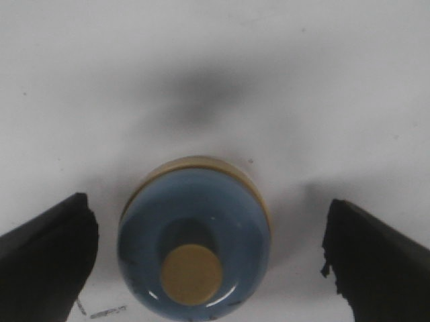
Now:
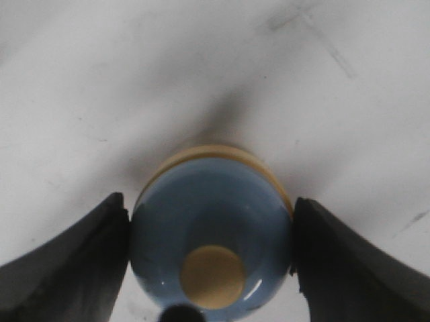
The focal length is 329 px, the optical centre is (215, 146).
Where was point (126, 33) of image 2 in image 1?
out of view
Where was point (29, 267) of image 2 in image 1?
on the gripper
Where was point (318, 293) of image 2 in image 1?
on the gripper
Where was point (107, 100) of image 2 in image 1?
out of view
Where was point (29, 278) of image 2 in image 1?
on the gripper
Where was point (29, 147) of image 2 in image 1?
out of view
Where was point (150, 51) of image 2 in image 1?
out of view
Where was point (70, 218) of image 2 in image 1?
out of view
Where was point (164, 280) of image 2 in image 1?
moved
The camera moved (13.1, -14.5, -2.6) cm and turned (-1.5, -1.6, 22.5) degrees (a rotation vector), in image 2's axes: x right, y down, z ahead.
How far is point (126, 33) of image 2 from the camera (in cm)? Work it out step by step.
In image 1: out of view, so can't triangulate
Estimated depth ~ 15.8 cm
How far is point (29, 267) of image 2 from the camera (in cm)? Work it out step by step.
In image 1: it moves with the camera, so can't triangulate
Estimated depth ~ 7.2 cm
